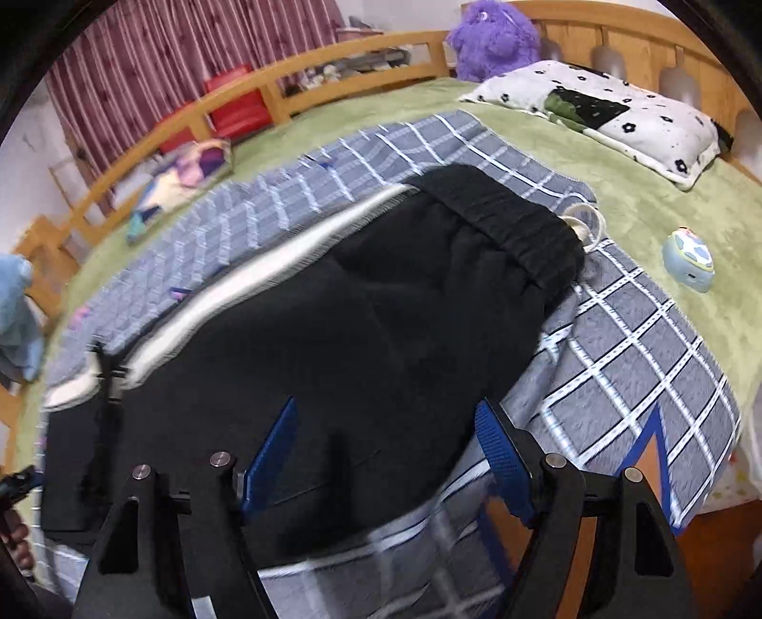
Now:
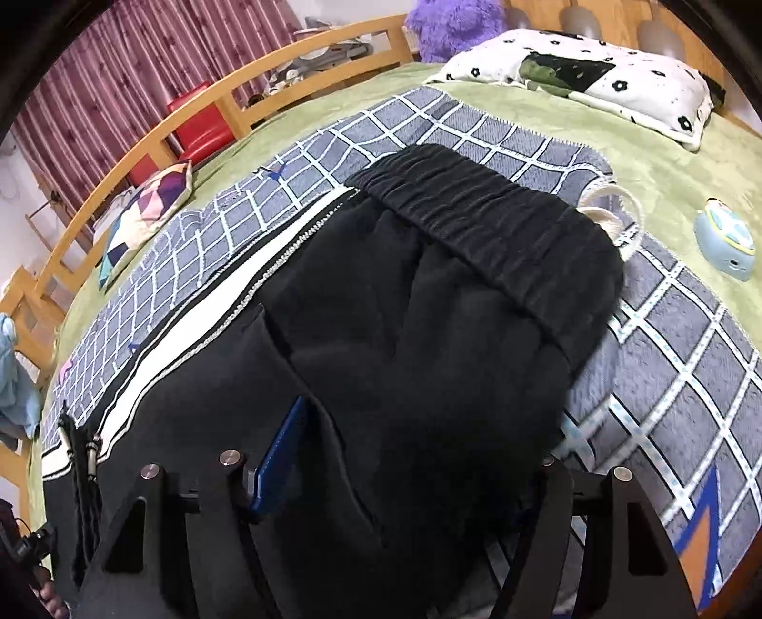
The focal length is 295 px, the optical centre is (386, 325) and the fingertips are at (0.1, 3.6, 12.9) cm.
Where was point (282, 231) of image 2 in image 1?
[355, 208]
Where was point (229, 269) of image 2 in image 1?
[298, 232]
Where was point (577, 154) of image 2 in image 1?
[573, 186]
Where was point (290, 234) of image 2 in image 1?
[363, 210]
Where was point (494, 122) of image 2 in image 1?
[514, 151]
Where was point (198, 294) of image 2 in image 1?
[261, 250]
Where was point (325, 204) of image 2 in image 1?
[392, 194]
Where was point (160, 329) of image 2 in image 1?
[218, 276]
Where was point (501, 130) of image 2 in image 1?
[518, 159]
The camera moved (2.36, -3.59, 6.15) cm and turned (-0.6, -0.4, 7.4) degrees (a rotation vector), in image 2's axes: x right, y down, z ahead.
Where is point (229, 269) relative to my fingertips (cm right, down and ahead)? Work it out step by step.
Same point in image 1: (298, 232)
Lens distortion: too large to triangulate
Depth ≈ 17.0 cm
Right of the camera ≈ -10.3 cm
Down from the camera ≈ -3.6 cm
From the fingertips = (right, down, depth) − fingertips = (-10.3, -3.6, 17.0) − (0.1, 3.6, 12.9) = (-10.4, -7.2, 4.1) cm
Between the fingers? no
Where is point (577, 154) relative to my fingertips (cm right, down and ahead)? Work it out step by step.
Same point in image 1: (573, 186)
Lens distortion: too large to triangulate
Depth ≈ 14.5 cm
Right of the camera ≈ 13.2 cm
Down from the camera ≈ -11.8 cm
From the fingertips = (right, down, depth) − fingertips = (13.2, -11.8, 14.5) − (0.1, 3.6, 12.9) = (13.1, -15.4, 1.6) cm
Between the fingers? no
